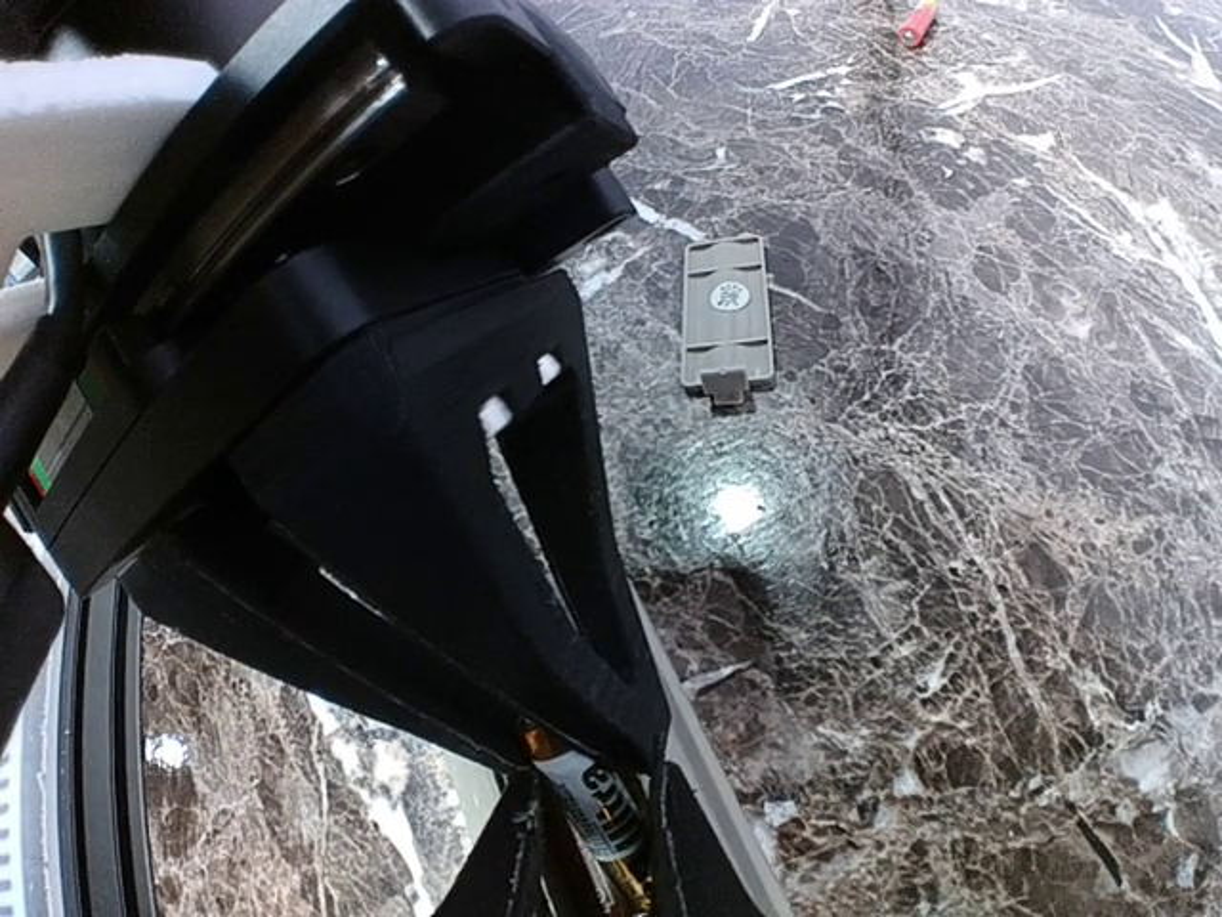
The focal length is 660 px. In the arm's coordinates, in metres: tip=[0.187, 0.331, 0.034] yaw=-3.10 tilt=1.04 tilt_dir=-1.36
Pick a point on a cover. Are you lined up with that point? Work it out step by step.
Cover: pixel (728, 316)
Going straight down, the gripper lands at: (640, 801)
Error right in the image: about 0.030 m
Error up in the image: about 0.119 m
Image right, in the arm's axes = (cos(yaw), sin(yaw)) = (cos(-3.10), sin(-3.10)) = (-0.999, -0.042)
Image up, in the arm's axes = (-sin(yaw), cos(yaw)) = (0.042, -0.999)
Move = error right * image right + error up * image up = 0.030 * (-0.999, -0.042) + 0.119 * (0.042, -0.999) = (-0.025, -0.120) m
Target = tip + move = (0.187, 0.331) + (-0.025, -0.120) = (0.162, 0.211) m
Distance to move = sqrt((-0.025)^2 + (-0.120)^2) = 0.123 m
Lined up (within 0.02 m)? 0.123 >= 0.02, so no
